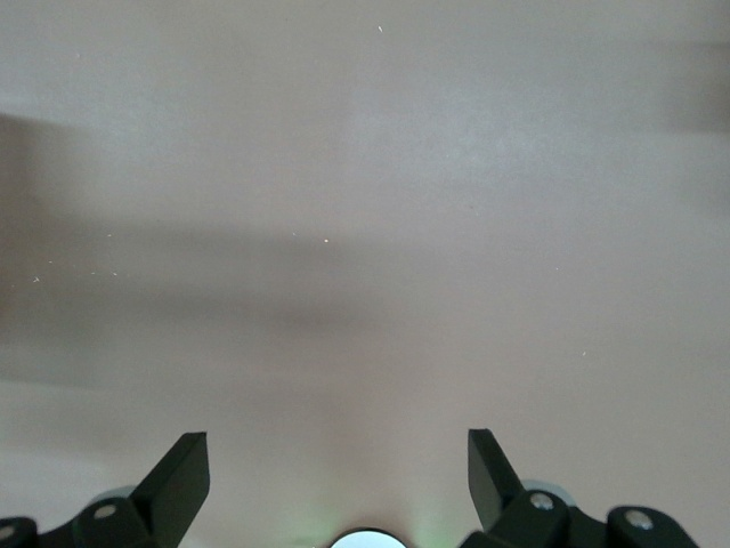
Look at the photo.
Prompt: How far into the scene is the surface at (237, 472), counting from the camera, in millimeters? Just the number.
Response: 692

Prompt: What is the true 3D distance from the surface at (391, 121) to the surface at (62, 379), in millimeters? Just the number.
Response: 628

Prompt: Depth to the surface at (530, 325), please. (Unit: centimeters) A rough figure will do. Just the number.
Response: 61

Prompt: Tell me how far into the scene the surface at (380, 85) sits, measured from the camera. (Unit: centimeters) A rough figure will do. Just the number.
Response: 56

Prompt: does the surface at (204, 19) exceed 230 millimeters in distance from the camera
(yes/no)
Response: yes

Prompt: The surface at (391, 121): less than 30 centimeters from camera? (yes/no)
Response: no

